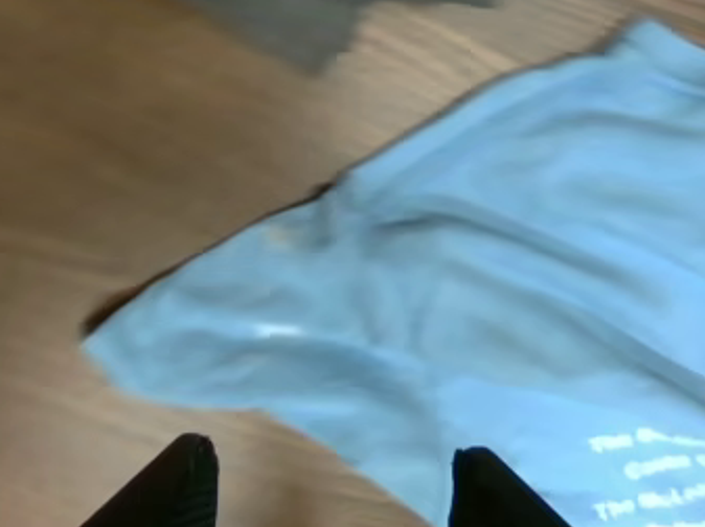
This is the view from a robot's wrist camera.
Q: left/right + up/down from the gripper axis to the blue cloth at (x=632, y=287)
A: Right by 14.9cm / down by 10.5cm.
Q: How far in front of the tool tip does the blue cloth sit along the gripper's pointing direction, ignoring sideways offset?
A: 22.6cm.
